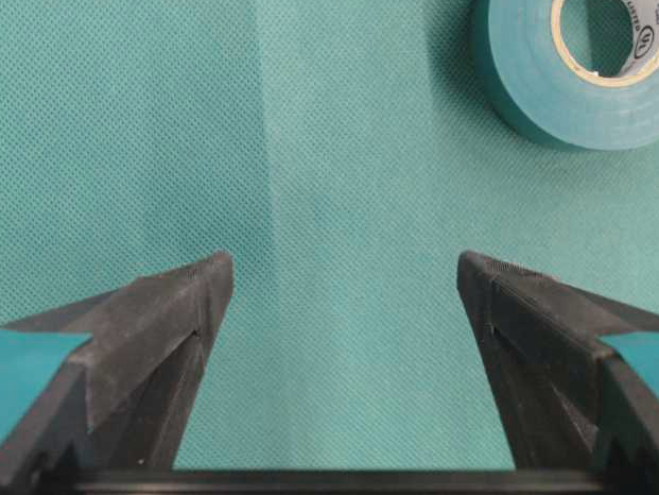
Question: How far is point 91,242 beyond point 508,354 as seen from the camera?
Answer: 6.2 cm

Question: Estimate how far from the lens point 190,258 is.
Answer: 20.2 cm

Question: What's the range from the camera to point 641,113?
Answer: 19.7 cm

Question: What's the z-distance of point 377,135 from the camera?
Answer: 20.8 cm

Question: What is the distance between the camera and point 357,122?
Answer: 20.7 cm

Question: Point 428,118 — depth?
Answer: 20.9 cm

